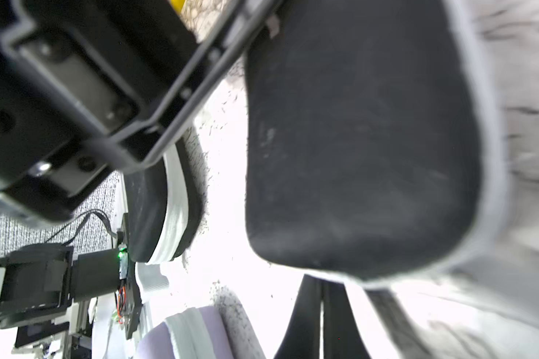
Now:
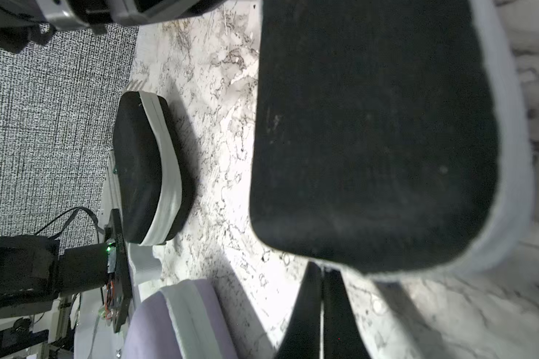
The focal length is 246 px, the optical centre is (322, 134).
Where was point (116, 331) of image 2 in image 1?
[128, 338]
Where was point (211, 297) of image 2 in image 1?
[215, 323]
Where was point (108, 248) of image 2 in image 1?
[120, 253]
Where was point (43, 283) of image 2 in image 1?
[55, 295]
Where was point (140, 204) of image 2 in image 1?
[147, 224]
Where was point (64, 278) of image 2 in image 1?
[77, 285]
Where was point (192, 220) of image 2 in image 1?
[199, 238]
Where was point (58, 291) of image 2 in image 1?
[72, 297]
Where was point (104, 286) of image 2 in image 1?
[116, 291]
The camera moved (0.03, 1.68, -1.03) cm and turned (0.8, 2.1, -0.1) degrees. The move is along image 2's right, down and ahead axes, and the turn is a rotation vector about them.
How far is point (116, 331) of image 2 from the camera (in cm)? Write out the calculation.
Match in image 1: (128, 338)
Lens distortion: small, but non-square pixels can throw off triangulation
Depth by eye ~ 36.6 cm
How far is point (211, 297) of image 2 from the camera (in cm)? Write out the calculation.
Match in image 1: (215, 323)
Lens distortion: small, but non-square pixels can throw off triangulation
Depth by eye ~ 17.0 cm
